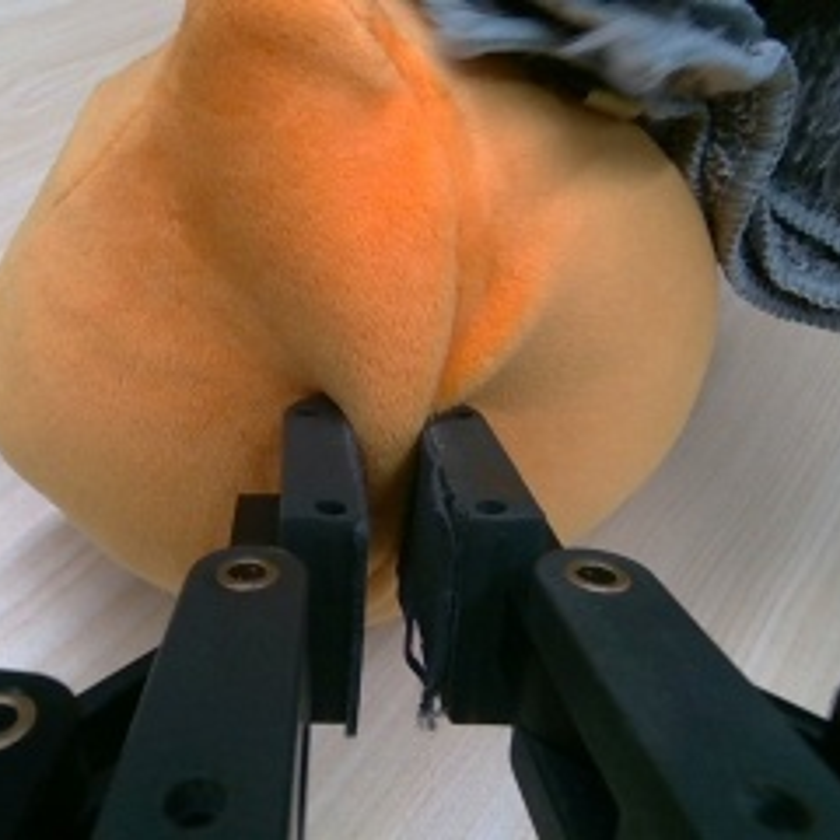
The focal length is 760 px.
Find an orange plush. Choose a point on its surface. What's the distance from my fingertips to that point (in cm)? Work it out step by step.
Where the fingertips would meet: pixel (376, 471), depth: about 11.4 cm
Orange plush: pixel (341, 218), depth: about 10.8 cm
Ahead = object depth - fingertip depth = 10.8 - 11.4 = -0.6 cm
Right of the fingertips: about -0.5 cm
Down from the fingertips: about -3.6 cm
Total distance = sqrt(ahead^2 + right^2 + down^2) = sqrt((-0.6)^2 + (-0.5)^2 + (-3.6)^2) = 3.7 cm
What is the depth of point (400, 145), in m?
0.11
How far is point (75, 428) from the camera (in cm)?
12.3
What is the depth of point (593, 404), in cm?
11.6
